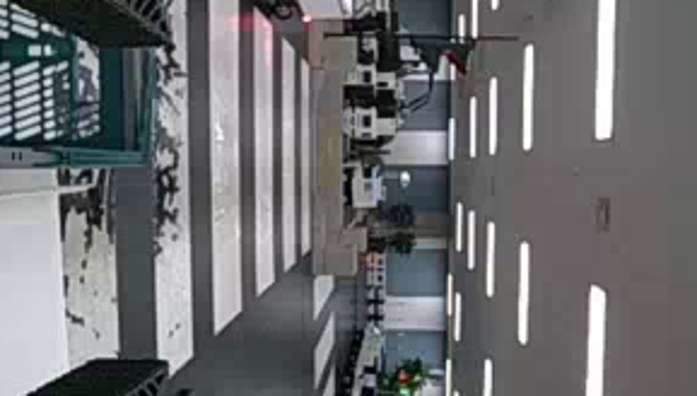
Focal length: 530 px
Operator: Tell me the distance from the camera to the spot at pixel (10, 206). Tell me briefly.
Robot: 52cm, roughly.
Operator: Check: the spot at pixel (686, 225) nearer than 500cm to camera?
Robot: yes
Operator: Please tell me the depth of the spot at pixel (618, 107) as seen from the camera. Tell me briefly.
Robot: About 366cm.
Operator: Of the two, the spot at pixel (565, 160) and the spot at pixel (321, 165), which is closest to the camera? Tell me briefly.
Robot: Closer: the spot at pixel (565, 160)
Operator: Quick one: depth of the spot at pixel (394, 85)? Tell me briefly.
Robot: Depth: 997cm.
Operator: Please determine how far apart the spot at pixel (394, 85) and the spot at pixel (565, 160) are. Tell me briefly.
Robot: About 552cm.
